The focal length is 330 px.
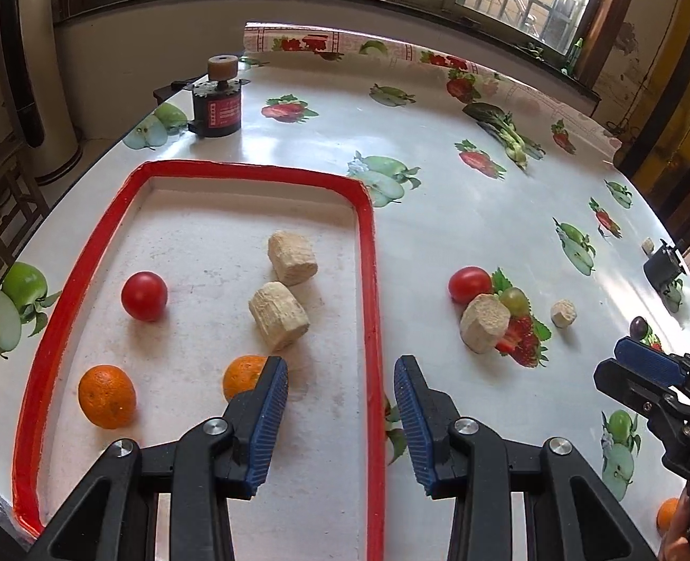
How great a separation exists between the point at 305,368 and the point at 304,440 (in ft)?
0.148

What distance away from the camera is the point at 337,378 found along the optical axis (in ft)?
0.640

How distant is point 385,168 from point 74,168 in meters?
1.939

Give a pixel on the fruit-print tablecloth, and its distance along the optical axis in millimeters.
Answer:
(462, 208), 324 millimeters

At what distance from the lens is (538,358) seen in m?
0.231

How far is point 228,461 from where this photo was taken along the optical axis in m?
0.068

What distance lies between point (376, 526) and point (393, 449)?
0.179ft

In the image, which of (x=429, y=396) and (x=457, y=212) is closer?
(x=429, y=396)

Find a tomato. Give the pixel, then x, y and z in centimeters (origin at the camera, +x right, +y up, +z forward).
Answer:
[144,296], at (-12.3, -1.0, 17.3)

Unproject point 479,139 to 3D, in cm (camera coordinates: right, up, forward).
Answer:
(21.4, 22.3, 45.0)

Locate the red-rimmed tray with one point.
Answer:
[368, 251]

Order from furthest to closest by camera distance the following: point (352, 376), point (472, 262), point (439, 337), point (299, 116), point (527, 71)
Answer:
point (527, 71), point (299, 116), point (472, 262), point (439, 337), point (352, 376)

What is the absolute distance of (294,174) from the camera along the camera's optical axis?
0.263 meters

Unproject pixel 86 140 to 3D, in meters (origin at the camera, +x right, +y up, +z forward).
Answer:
(-1.660, 0.904, 1.458)

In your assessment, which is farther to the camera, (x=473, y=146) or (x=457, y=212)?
(x=473, y=146)

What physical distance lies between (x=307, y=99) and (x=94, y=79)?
172.3 centimetres

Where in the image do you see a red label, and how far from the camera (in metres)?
(217,111), 0.302 metres

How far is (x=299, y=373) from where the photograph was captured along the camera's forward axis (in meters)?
0.192

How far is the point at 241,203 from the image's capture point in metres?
0.265

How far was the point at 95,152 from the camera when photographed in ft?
4.624

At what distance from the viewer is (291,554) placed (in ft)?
0.415
